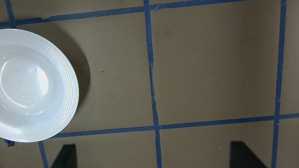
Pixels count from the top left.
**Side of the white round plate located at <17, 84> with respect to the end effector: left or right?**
Left

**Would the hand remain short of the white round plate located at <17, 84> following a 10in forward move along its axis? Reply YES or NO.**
YES

